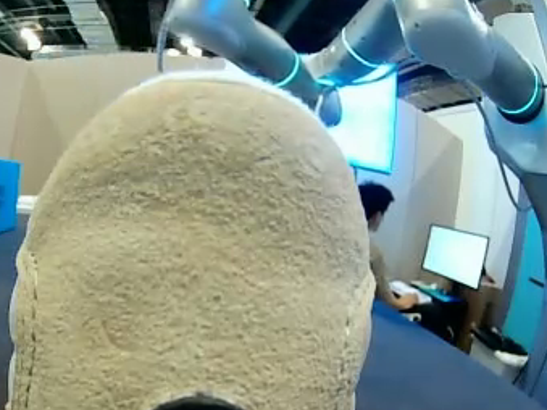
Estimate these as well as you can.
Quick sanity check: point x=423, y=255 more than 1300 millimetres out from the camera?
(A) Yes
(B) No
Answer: (A)
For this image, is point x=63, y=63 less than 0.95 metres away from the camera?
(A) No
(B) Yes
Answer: (A)
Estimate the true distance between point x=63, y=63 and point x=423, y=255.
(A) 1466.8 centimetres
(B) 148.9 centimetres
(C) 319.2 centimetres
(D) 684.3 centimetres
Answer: (C)
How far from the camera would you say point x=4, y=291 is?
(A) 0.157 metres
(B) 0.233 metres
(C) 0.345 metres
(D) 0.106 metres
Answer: (B)
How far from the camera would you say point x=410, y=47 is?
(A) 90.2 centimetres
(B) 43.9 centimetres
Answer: (B)
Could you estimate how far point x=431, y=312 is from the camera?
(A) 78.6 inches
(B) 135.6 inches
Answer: (A)
